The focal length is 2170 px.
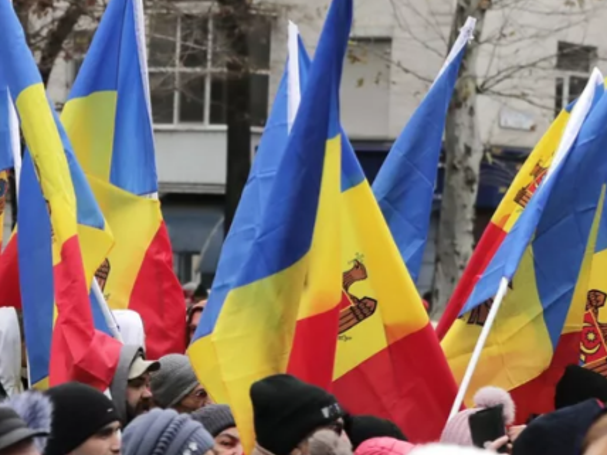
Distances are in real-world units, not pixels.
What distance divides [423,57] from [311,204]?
25.7 metres

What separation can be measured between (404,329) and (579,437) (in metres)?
3.34

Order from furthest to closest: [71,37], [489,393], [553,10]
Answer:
[553,10]
[71,37]
[489,393]

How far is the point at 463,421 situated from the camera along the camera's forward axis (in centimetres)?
789

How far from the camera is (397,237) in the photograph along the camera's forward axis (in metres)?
10.9

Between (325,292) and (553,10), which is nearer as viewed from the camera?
(325,292)

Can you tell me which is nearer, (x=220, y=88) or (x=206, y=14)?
(x=206, y=14)

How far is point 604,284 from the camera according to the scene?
10049 mm

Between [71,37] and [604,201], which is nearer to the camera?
[604,201]

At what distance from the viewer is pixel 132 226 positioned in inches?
442

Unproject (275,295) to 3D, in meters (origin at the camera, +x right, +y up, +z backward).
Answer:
(-0.11, -0.27, -8.70)

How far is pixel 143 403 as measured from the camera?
9.63m

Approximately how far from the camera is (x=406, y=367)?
9037 mm

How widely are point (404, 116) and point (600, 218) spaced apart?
24055 mm

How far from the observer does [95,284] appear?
32.5ft

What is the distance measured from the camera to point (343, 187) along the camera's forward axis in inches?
361

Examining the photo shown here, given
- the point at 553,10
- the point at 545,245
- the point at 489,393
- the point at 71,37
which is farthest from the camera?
the point at 553,10

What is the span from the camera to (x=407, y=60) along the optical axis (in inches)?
1347

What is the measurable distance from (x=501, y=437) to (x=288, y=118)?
137 inches

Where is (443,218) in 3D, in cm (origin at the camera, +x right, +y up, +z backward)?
(130, 8, -2035)

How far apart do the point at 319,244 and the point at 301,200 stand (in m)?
0.19

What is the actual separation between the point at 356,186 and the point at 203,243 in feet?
88.5

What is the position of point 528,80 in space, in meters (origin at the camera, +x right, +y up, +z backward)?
(3.52, 2.31, -34.31)
